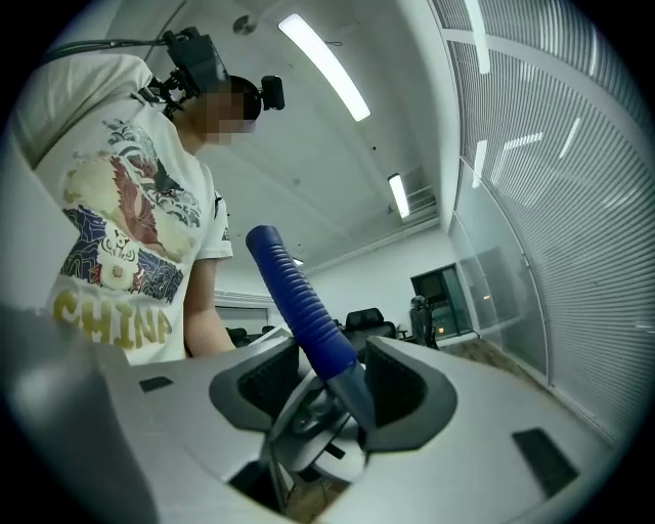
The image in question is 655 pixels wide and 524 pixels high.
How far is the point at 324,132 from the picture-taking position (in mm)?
2196

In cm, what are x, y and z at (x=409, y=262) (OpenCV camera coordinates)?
(233.3, 1.6, 422.3)

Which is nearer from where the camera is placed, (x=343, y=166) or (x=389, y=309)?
(x=343, y=166)

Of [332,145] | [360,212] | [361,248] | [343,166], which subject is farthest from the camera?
[361,248]

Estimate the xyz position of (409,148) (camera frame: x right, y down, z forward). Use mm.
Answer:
(1684, -2395, 2617)

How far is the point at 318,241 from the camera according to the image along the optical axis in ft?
16.392

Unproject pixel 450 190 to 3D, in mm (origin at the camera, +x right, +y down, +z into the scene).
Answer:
(2093, -1236, 2134)

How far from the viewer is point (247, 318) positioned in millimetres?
4622

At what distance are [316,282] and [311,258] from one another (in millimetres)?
973

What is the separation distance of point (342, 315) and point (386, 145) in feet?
15.811

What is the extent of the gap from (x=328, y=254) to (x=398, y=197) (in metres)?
3.339

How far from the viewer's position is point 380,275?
4.607 m

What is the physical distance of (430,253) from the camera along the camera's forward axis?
395.4 centimetres

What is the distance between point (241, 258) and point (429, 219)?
597.7 cm

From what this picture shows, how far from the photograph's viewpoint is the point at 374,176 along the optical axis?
3163mm

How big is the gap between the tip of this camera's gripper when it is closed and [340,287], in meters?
5.185

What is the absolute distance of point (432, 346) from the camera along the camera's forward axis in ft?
5.740

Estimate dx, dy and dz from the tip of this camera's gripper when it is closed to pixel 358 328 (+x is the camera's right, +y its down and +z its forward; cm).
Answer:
(31.0, 65.1, 144.5)

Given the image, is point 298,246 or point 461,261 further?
point 298,246

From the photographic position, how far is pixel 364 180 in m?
3.253

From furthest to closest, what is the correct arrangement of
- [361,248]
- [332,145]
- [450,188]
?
[361,248], [332,145], [450,188]

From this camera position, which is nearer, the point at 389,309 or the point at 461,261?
the point at 461,261

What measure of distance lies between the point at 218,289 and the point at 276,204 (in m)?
3.005

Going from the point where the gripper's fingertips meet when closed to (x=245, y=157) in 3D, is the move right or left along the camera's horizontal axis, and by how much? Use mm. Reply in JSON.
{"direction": "left", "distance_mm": 1535}

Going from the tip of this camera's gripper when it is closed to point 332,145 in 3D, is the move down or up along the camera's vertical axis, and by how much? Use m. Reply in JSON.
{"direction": "up", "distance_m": 2.188}

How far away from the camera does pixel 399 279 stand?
428.9 centimetres

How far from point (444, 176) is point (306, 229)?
356.0 centimetres
